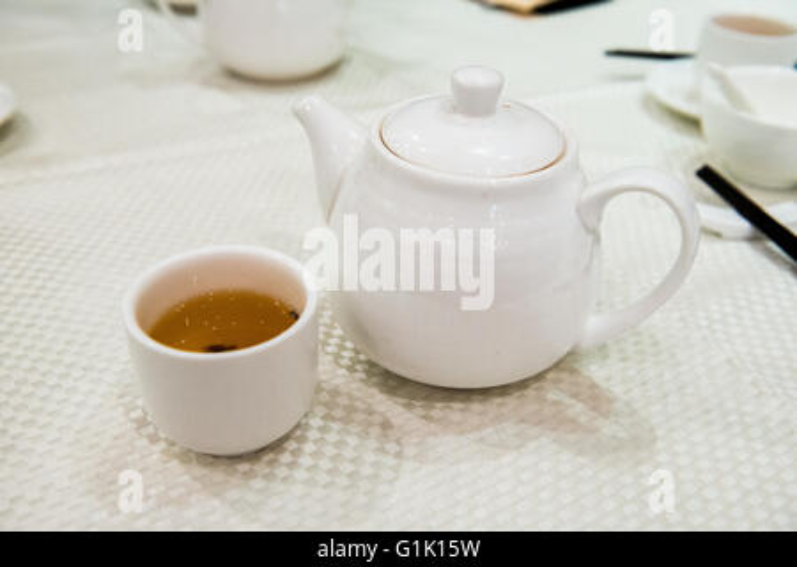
I'm curious how long the teapot handle seen at (675, 273) is. Answer in mm.
71
I'm curious how long the teapot lid seen at (473, 130) is. Answer in mm.
78
need width of the white teapot seen at (493, 199)
Answer in mm.
173
Which one is closer up, the white plate seen at (675, 87) or the teapot handle seen at (675, 273)?
teapot handle
open gripper how much for the teapot handle seen at (675, 273) in mm?
47
Who's closer to the camera, the black chopstick seen at (649, 54) or the teapot lid seen at (473, 130)?
teapot lid
dist the white plate seen at (675, 87) to the black chopstick seen at (649, 54) in mm?
89
